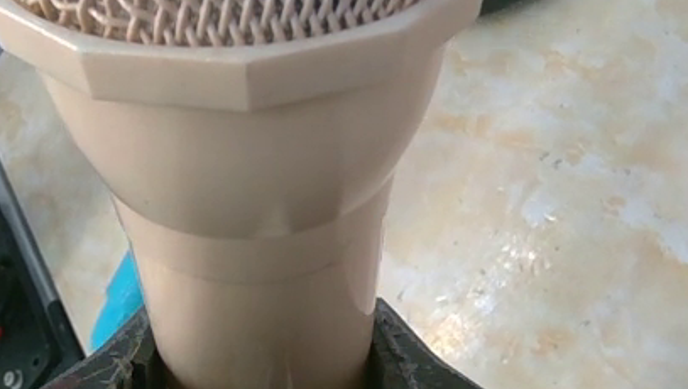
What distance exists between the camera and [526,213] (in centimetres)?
31.0

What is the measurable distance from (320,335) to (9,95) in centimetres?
62.9

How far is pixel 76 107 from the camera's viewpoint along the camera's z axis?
2.91 inches

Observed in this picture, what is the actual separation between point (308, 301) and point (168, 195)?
2.6cm

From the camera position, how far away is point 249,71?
0.218 feet

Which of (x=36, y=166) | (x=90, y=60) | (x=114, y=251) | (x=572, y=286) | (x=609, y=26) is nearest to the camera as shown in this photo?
(x=90, y=60)

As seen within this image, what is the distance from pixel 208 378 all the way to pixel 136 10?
0.058 metres

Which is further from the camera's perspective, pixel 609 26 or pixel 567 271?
pixel 609 26

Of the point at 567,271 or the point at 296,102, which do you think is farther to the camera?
the point at 567,271

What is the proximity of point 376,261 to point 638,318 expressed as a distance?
199mm

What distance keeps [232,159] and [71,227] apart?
18.71 inches

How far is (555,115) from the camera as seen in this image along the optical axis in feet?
1.043

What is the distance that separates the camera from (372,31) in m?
0.070

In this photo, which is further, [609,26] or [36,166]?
[36,166]

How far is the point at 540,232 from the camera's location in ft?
0.998

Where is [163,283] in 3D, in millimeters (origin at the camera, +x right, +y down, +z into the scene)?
(-24, 12, 95)

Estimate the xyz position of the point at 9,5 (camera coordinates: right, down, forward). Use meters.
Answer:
(-0.033, -0.019, 0.071)

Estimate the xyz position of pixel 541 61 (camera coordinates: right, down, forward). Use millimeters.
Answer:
(87, -58, 331)

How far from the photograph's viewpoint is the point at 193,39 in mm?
67

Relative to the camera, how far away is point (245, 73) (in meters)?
0.066

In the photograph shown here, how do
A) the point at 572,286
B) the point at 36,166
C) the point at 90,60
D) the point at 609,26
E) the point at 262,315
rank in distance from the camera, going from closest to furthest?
the point at 90,60
the point at 262,315
the point at 572,286
the point at 609,26
the point at 36,166

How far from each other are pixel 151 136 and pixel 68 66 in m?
0.010

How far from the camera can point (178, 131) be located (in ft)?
0.235
